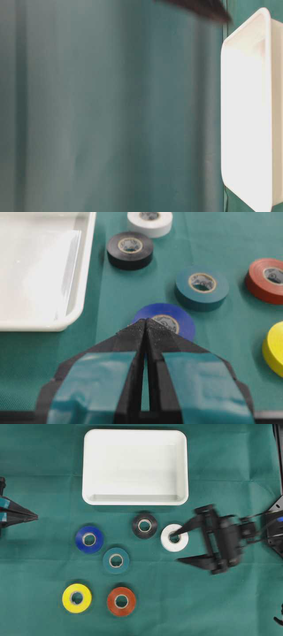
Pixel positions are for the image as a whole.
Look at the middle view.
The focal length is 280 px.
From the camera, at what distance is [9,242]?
434 millimetres

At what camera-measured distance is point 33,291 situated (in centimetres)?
36.4

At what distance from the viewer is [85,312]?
348mm

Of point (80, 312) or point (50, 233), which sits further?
point (50, 233)

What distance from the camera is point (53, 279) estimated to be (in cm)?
38.1

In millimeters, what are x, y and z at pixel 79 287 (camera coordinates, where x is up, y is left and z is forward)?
(32, 64, 317)

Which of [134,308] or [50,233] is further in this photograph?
[50,233]

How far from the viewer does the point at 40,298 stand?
0.356m

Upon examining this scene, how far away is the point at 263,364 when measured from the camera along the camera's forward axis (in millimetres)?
313

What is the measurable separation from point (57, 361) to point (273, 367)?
0.769 feet

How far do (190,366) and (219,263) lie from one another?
0.368 meters

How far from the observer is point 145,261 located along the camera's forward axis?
0.402 m

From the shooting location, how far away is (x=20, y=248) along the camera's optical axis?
1.394 feet

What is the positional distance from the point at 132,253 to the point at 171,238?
0.310 feet

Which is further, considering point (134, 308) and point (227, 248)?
point (227, 248)

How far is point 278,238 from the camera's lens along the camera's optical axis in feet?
1.560

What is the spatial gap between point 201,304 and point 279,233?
25.0 centimetres

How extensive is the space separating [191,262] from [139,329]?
31.4 centimetres

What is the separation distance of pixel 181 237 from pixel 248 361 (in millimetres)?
239

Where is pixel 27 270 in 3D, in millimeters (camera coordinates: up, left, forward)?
(64, 152, 392)

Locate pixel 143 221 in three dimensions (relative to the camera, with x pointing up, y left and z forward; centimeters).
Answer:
(15.3, -1.2, 45.5)
